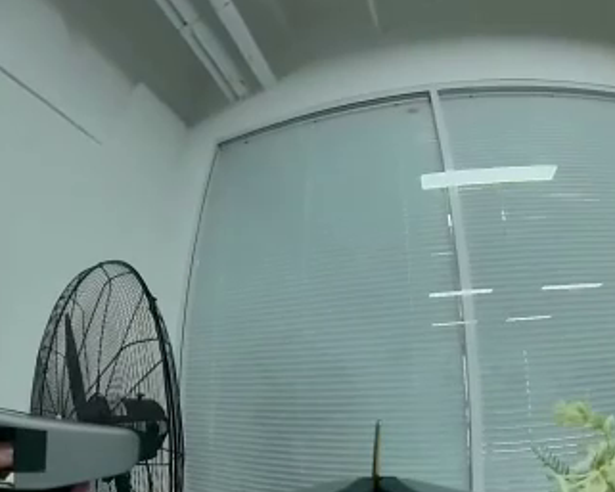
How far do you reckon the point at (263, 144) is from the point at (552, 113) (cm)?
126.9 cm

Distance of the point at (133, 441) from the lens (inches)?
5.3 in

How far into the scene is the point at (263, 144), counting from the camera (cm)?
146.0 cm

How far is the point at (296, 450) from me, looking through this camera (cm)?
75.3 cm

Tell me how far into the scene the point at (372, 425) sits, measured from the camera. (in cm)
69.6 cm

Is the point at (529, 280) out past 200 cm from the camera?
no

